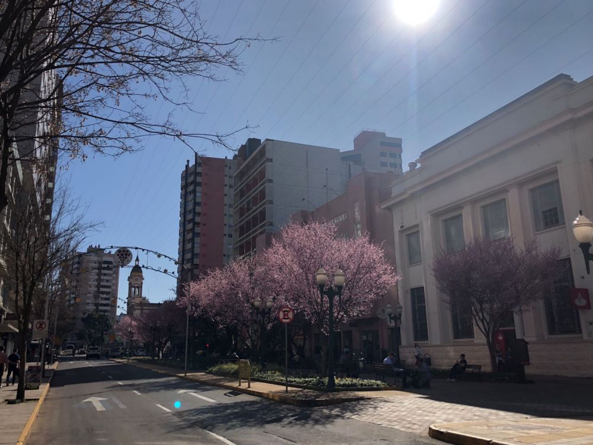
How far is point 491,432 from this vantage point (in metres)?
9.09

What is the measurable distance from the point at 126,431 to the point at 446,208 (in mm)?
24499

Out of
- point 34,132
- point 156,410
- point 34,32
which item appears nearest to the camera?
point 34,32

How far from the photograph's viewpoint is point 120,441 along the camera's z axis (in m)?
10.3

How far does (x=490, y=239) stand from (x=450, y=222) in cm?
480

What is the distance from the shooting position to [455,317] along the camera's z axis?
3044 centimetres

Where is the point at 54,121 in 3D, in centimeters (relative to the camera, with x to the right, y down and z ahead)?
(-470, -196, 986)

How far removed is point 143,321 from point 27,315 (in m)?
49.3

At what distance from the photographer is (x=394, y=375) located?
2073 cm

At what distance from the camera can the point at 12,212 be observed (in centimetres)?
2259

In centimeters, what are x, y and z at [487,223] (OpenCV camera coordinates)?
(1096, 5, 2902)

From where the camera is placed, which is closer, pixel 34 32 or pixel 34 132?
pixel 34 32

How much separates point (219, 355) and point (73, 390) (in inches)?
844

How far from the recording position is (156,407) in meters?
16.1

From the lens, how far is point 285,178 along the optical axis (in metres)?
63.2

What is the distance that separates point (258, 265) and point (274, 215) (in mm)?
20444

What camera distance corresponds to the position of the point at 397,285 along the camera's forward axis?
35750 millimetres

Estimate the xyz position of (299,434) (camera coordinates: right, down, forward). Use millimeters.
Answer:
(56, 4416, 10578)

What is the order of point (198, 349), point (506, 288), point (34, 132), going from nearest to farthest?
1. point (506, 288)
2. point (34, 132)
3. point (198, 349)

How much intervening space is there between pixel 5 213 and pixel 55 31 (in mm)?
22393

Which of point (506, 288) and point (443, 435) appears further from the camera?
point (506, 288)

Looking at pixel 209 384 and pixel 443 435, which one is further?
pixel 209 384

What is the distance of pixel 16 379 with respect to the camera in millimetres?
29125
